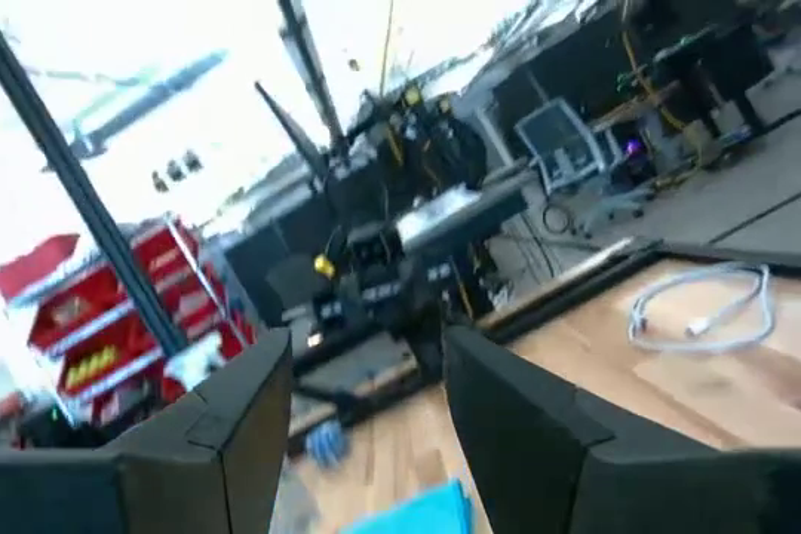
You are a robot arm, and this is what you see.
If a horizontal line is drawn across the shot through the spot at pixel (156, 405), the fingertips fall above it.
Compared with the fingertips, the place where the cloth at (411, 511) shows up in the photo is lower.
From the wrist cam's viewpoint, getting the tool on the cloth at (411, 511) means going down.
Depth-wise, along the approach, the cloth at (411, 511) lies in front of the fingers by 26cm.
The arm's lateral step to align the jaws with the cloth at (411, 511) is 7cm to the right.
